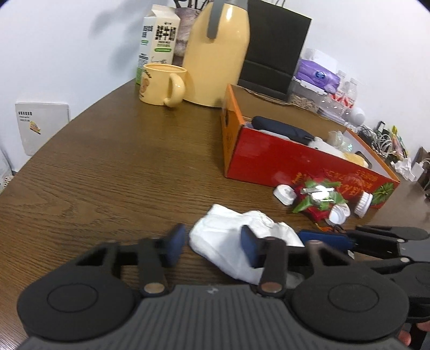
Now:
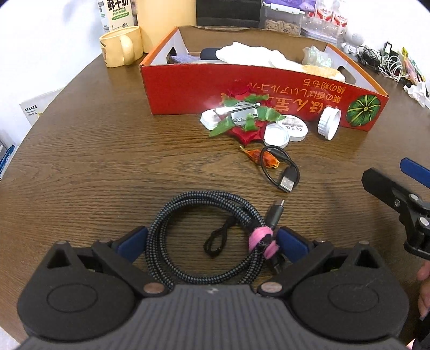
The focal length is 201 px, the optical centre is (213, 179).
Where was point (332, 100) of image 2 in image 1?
[366, 186]
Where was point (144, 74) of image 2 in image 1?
[243, 135]
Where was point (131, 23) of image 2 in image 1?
[170, 62]
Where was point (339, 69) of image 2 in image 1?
[356, 153]
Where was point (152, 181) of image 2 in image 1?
hidden
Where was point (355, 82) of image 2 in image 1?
[372, 167]
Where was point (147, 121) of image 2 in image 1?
[221, 183]
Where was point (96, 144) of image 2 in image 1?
[165, 196]
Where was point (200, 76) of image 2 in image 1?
[291, 154]
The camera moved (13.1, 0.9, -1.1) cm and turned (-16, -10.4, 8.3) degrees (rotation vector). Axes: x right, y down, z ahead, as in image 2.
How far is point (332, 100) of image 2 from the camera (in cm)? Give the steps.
Same point in image 1: (366, 186)
Lens distortion: too large to triangulate
Estimated depth ≈ 20.4 cm
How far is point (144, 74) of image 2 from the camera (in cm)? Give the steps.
Same point in image 1: (243, 135)
Lens distortion: too large to triangulate
Estimated depth ≈ 18.9 cm
